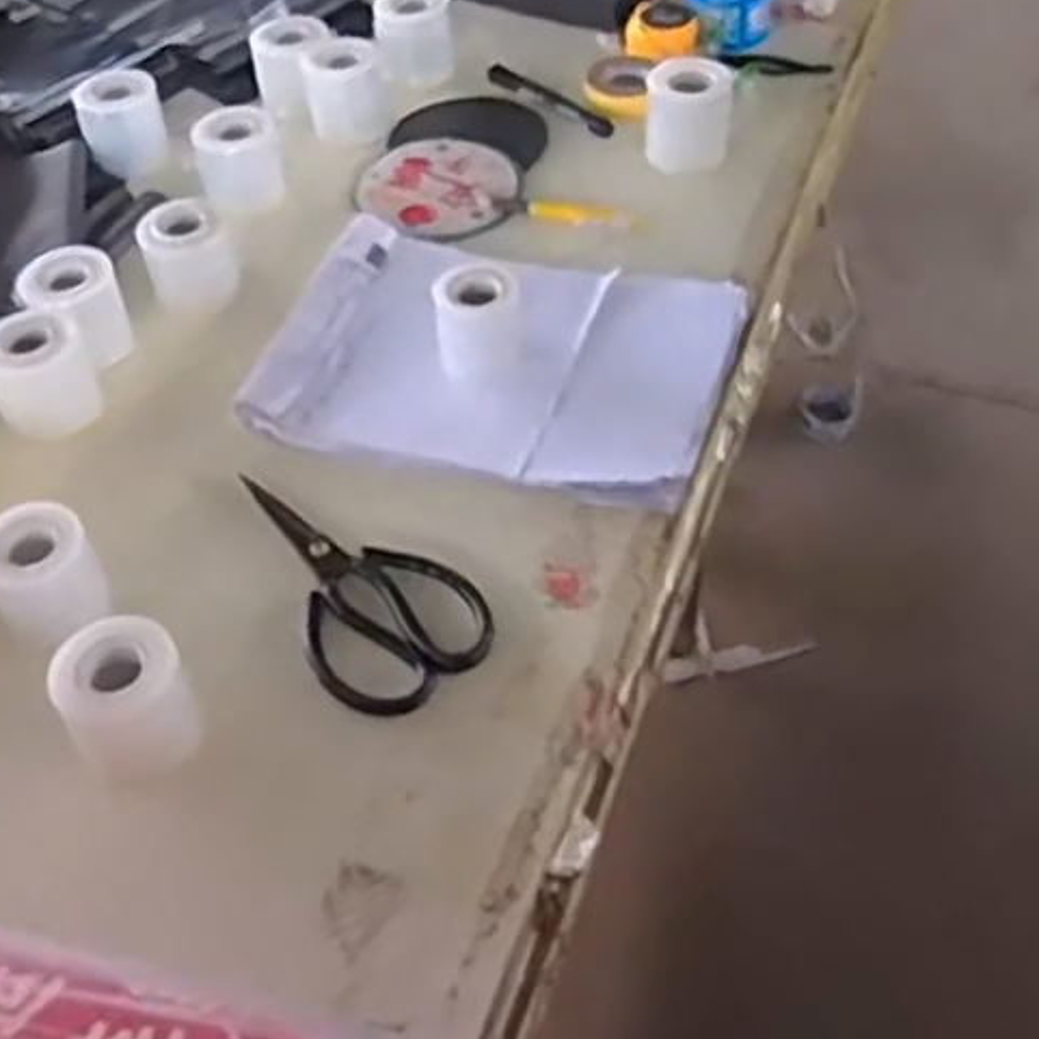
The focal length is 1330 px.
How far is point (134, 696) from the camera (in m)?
0.696
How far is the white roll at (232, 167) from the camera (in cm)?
108.0
